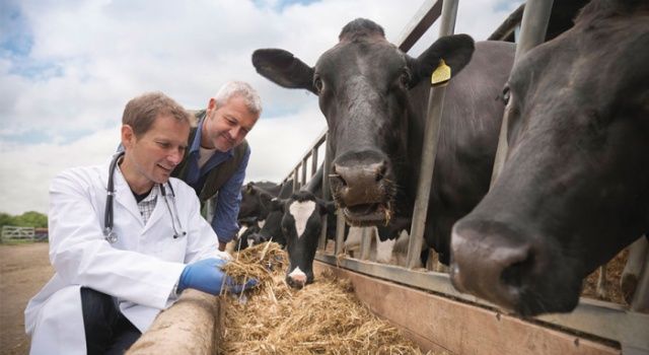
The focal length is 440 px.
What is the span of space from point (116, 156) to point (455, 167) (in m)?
2.20

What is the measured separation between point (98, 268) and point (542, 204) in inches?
74.4

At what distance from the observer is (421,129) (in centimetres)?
323

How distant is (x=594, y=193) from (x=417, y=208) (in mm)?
1655

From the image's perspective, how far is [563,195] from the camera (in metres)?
1.11

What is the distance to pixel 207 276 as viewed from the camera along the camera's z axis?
7.42 ft

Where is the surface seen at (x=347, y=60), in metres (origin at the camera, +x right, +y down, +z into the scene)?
(0.15, -0.79, 2.97)

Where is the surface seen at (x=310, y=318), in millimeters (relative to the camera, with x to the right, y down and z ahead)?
(-85, 883, 2740)

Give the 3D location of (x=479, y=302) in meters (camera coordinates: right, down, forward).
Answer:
(0.68, 0.55, 1.95)

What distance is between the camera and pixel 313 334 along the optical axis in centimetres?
239

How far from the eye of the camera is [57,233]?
2127mm

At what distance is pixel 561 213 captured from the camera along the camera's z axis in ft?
3.61

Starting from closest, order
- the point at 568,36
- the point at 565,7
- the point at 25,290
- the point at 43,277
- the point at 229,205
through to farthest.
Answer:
1. the point at 568,36
2. the point at 565,7
3. the point at 229,205
4. the point at 25,290
5. the point at 43,277

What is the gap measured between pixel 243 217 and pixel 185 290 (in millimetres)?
11660

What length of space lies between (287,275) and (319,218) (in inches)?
45.2

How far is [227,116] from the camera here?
12.2 feet

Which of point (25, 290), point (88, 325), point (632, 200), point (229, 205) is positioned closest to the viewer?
point (632, 200)

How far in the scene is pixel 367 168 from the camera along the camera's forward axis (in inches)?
89.9

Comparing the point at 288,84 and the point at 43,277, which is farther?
the point at 43,277

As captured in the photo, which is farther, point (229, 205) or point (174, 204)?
point (229, 205)

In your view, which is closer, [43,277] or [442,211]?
[442,211]

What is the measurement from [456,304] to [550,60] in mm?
1175

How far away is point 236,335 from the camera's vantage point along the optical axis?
7.89 ft
